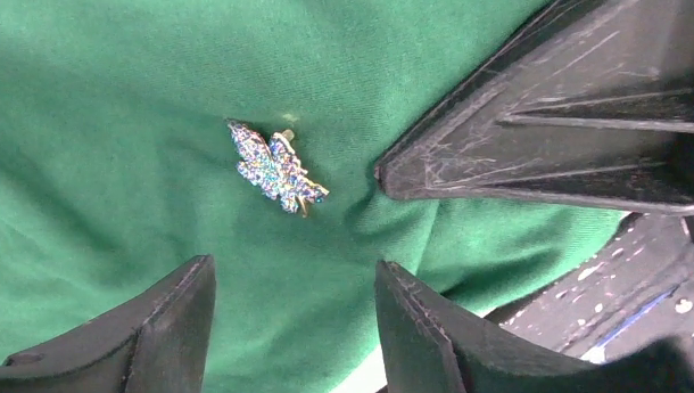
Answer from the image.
What is the distance between the tiny spiky leaf-shaped brooch seen at (x=278, y=168) and the spot at (x=493, y=264), measured point to point?
~90 mm
What's the depth to the tiny spiky leaf-shaped brooch seen at (x=278, y=168)?
~162 mm
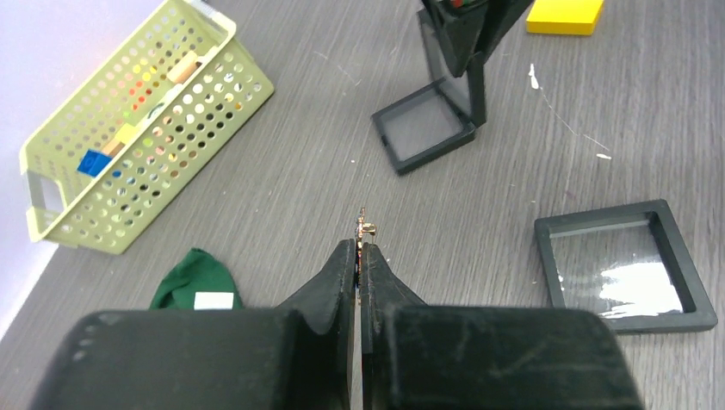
What is the distance between the spot at (x=209, y=133) and the spot at (x=473, y=91), measured point to point?
~295 mm
What's the depth to the spot at (x=579, y=233)?
~228 mm
